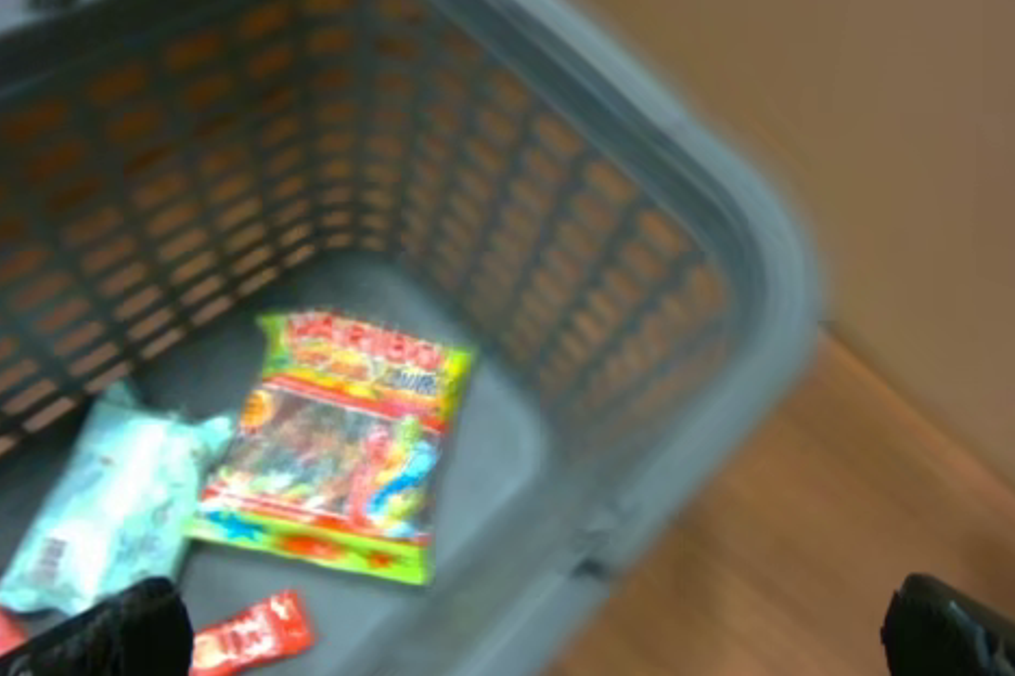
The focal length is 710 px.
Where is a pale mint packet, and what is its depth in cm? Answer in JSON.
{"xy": [103, 540], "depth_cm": 37.9}
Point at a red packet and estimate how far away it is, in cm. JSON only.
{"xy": [267, 633], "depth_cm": 39.8}
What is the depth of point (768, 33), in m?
0.505
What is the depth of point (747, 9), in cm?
50.5
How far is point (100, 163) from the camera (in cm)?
32.1
